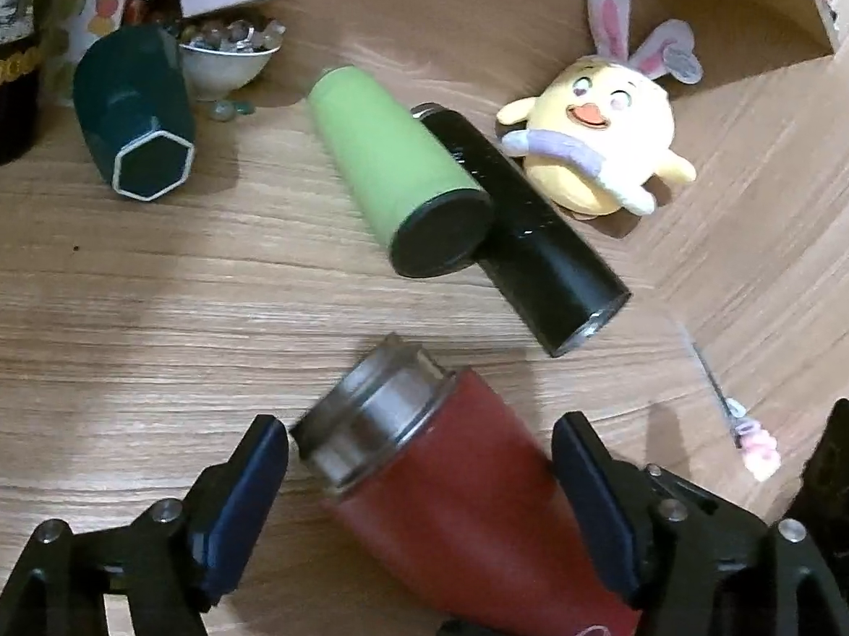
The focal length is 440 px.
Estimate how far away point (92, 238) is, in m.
0.167
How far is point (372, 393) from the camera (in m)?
0.112
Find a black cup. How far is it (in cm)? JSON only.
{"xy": [531, 244], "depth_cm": 25.5}
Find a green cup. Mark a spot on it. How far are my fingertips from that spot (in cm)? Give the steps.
Where the fingertips would meet: at (421, 422), depth ≈ 13.1 cm
Green cup: at (401, 179), depth ≈ 22.8 cm
Forward = object depth - fingertip depth = 22.8 - 13.1 = 9.7 cm
Right of the fingertips ≈ -1.1 cm
Down from the fingertips ≈ -10.2 cm
Straight-line distance = √(forward² + right² + down²) = √(9.7² + (-1.1)² + (-10.2)²) = 14.1 cm
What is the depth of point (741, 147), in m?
0.358
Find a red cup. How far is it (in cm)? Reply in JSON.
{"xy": [466, 504], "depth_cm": 10.4}
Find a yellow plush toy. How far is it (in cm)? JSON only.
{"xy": [604, 143], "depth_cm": 38.0}
